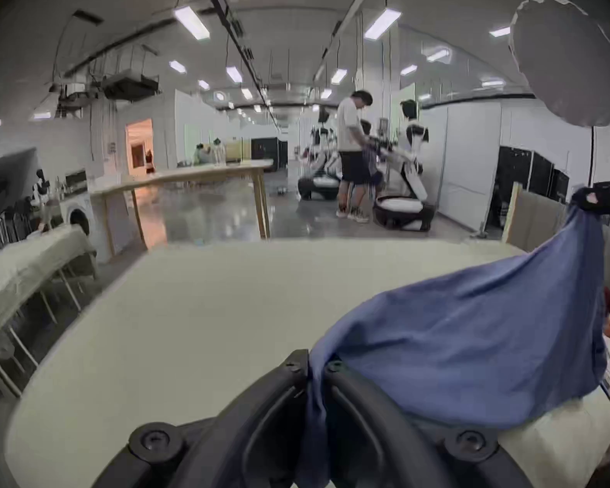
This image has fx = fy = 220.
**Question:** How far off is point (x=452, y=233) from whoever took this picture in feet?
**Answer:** Around 7.9 feet

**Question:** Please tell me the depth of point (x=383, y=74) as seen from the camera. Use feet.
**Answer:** Around 14.5 feet

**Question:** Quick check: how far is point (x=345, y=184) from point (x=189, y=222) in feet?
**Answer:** Around 7.4 feet

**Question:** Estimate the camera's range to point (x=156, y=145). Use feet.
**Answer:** Around 17.4 feet

